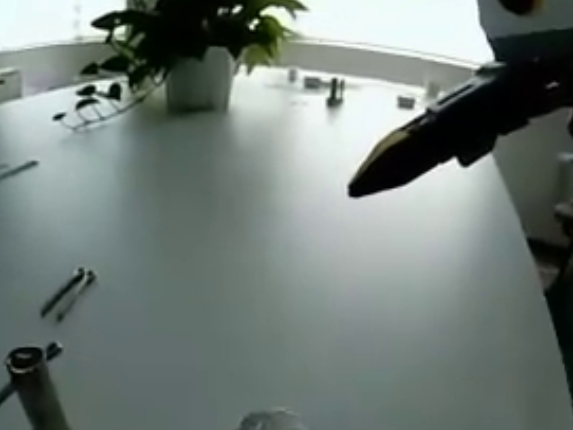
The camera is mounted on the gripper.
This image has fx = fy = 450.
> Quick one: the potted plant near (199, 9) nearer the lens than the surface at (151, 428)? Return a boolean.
False
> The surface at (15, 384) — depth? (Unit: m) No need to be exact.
It's roughly 0.11 m from the lens.
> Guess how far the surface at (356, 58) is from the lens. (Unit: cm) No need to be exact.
Estimated at 235 cm.
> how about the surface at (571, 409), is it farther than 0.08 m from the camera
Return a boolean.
True
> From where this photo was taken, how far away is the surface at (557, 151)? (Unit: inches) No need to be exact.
About 83 in.
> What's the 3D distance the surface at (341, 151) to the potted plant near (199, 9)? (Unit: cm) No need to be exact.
41 cm
